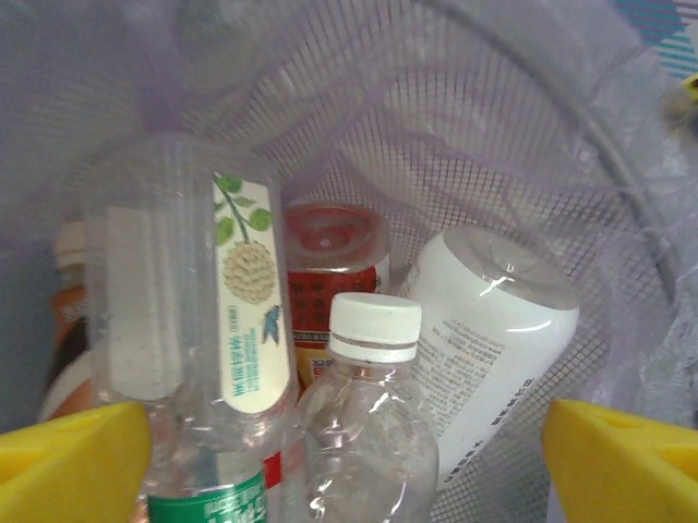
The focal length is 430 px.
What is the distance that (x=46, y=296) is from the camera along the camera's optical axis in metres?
0.168

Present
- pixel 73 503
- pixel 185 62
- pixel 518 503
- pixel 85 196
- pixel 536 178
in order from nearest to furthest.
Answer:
pixel 73 503 → pixel 185 62 → pixel 85 196 → pixel 536 178 → pixel 518 503

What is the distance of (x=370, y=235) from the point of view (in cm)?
20.5

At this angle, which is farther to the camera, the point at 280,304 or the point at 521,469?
the point at 521,469

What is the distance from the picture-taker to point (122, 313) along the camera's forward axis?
133 millimetres

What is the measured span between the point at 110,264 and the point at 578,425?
5.26 inches

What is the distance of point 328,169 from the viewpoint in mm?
196

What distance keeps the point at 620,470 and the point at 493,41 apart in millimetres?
118

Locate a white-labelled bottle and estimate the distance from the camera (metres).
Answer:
(491, 328), 0.154 metres

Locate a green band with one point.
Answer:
(209, 507)

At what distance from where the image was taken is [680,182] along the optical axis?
14.3cm

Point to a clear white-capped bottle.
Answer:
(371, 420)

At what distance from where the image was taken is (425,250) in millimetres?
165

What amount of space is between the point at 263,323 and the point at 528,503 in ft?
0.461

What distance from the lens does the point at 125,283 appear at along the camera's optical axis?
0.133 metres

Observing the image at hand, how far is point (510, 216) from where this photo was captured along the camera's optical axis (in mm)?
176

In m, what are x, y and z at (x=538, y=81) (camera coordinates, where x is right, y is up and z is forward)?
(0.063, 0.058, 0.136)

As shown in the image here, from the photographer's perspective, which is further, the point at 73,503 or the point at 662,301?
the point at 662,301

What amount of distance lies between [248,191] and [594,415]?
115mm

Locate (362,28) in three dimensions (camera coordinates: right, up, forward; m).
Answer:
(0.006, 0.067, 0.122)
